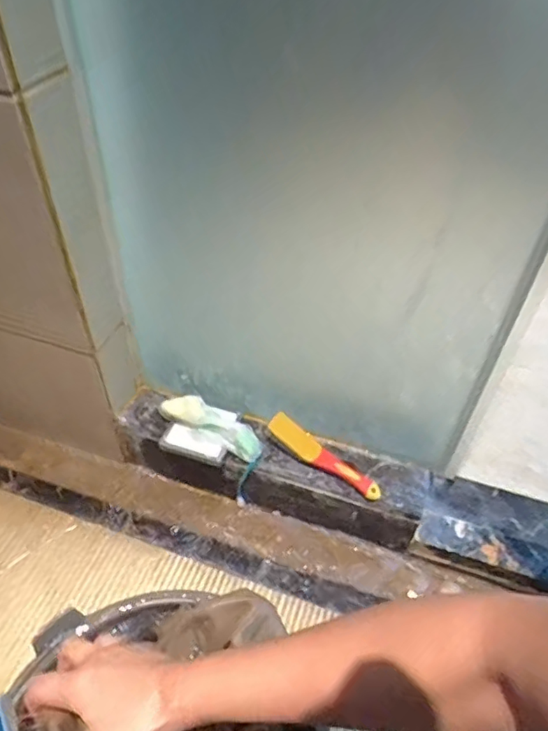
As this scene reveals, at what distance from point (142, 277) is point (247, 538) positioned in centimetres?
37.3

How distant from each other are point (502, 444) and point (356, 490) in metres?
0.279

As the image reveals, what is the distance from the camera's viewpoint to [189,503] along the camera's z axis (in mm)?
760

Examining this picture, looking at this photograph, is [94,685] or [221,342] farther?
[221,342]

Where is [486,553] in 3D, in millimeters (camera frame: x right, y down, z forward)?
(264, 234, 662)

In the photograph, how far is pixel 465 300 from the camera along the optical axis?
505 mm

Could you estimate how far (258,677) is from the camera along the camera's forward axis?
0.351 meters

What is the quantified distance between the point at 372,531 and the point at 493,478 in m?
0.200

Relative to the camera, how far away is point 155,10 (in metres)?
0.461

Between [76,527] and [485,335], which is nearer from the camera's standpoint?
[485,335]

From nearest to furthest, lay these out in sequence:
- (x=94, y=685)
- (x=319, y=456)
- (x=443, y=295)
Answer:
(x=94, y=685) → (x=443, y=295) → (x=319, y=456)

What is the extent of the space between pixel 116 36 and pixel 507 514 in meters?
0.719

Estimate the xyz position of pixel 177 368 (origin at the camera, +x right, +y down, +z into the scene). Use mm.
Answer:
(-130, 4, 713)

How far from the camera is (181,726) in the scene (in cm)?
35.6

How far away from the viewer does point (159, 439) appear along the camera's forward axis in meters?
0.706

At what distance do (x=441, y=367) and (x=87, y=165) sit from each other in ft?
1.354

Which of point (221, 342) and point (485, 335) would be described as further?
point (221, 342)

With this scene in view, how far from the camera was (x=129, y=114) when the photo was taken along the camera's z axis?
1.734 feet

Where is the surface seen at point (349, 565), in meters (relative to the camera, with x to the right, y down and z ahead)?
(0.099, 0.261, 0.695)

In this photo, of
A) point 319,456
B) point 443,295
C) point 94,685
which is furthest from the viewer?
point 319,456

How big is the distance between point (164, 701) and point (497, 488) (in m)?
0.553

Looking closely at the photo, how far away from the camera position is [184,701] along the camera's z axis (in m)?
0.355

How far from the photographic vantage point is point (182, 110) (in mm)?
516
